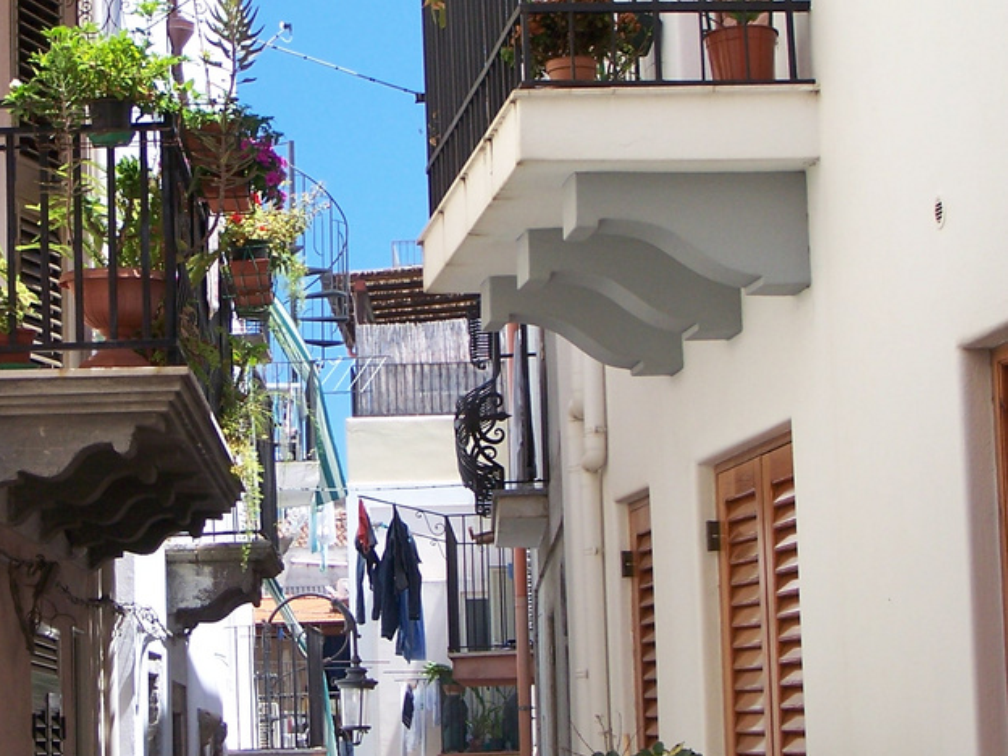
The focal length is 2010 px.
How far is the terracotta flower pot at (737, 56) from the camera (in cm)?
616.8
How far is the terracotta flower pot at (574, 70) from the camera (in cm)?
660.5
